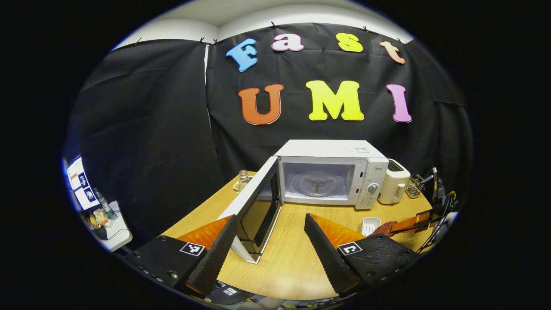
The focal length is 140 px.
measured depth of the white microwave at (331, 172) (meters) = 0.616
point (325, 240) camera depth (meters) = 0.087
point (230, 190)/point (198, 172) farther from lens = point (198, 172)
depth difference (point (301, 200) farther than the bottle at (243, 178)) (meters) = 0.097
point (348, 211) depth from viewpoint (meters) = 0.433
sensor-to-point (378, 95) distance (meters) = 0.573
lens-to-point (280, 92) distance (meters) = 0.747
